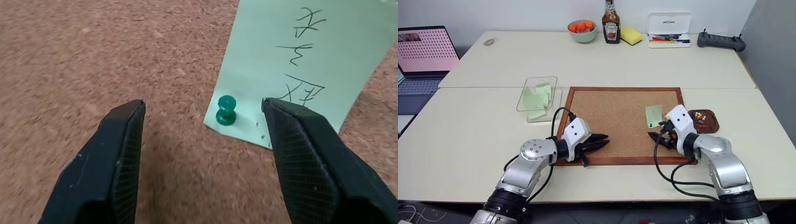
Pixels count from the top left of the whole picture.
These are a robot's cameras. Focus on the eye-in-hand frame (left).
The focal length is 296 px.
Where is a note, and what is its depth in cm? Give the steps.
Pixel: (313, 45)
Edge pixels: (231, 32), (372, 73)
Size in pixels = sqrt((372 - 231)**2 + (73 - 32)**2) = 147 px
Actual size ~ 5.0 cm
Distance = focal length * actual size / size in pixels = 296 * 5.0 / 147 = 10.1 cm
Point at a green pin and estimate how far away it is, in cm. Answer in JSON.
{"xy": [224, 111], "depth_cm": 11.0}
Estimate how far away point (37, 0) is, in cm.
15.8
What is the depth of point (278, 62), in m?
0.110
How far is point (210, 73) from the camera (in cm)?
13.1
